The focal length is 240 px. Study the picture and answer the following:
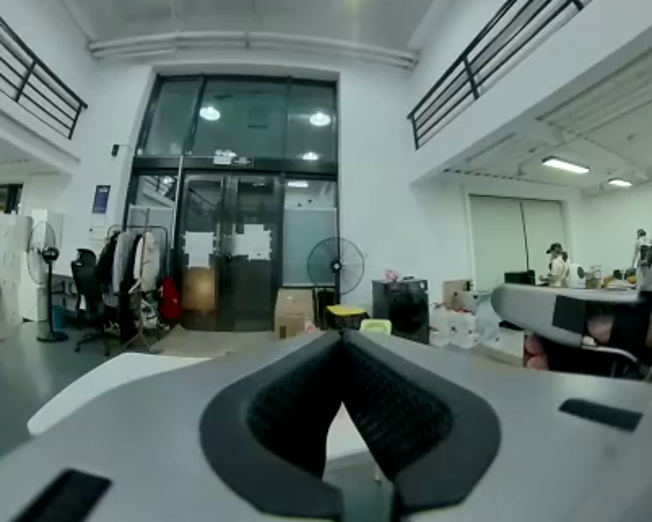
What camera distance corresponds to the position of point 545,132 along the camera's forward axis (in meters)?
2.391

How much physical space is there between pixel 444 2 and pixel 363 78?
231.6 centimetres

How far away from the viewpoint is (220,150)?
4331 millimetres

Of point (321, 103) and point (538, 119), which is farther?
point (321, 103)

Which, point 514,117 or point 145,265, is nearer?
point 514,117

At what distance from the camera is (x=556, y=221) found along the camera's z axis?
544.5 cm

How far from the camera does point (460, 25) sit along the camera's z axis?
2608 millimetres

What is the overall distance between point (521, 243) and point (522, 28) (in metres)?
4.940

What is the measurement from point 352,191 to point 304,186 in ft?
3.016

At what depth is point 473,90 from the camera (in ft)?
8.595

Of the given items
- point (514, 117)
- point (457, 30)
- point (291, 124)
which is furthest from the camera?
point (291, 124)

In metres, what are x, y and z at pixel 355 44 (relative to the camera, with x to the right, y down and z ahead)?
(0.551, -4.374, 3.819)

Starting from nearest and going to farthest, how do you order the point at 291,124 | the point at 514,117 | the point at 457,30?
the point at 514,117, the point at 457,30, the point at 291,124

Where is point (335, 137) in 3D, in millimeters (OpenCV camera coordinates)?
(182, -2535, 4651)

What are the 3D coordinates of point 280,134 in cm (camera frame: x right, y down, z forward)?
(-95.1, -251.6, 449.4)

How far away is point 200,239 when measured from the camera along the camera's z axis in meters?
4.261

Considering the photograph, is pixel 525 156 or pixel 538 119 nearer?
pixel 538 119

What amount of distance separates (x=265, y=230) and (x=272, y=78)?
11.173ft

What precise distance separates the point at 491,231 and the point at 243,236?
5.318 m

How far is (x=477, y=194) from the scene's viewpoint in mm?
4844

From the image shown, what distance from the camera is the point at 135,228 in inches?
146.72

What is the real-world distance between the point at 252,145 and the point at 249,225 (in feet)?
5.273

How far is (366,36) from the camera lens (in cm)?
395.7
